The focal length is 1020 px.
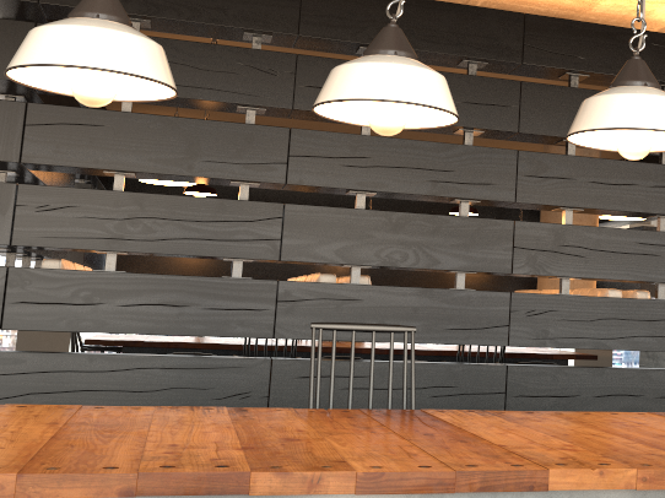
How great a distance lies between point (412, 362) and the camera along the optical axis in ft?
11.4

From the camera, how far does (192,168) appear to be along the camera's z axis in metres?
5.24

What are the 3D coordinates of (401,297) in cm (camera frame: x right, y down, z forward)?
(37, 25, 534)

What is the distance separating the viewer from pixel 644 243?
5536 mm

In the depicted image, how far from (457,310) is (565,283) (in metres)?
0.68

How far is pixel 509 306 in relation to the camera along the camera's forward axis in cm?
542

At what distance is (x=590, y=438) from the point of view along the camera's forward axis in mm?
2479

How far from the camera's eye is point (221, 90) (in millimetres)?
5272

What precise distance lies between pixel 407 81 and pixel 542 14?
4.61 metres

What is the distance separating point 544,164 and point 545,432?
3.10m

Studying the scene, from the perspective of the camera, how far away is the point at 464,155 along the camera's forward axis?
542cm

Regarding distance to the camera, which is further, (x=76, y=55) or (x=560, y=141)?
(x=560, y=141)

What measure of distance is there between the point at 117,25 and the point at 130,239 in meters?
2.90

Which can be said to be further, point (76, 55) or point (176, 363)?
point (176, 363)

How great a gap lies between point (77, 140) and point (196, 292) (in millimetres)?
914

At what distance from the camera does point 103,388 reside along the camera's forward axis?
5141mm

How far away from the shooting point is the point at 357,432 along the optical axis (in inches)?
99.2

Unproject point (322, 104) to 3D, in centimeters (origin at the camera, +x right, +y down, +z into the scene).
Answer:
(-2, -36, 259)

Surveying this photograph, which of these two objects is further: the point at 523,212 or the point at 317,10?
the point at 523,212

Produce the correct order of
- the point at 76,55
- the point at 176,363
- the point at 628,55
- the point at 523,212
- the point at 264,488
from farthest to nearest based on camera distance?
the point at 523,212 > the point at 628,55 > the point at 176,363 > the point at 76,55 > the point at 264,488

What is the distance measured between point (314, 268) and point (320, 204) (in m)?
0.68

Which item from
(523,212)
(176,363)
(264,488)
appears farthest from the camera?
(523,212)

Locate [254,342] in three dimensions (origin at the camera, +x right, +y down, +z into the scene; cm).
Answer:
(-36, 46, 529)
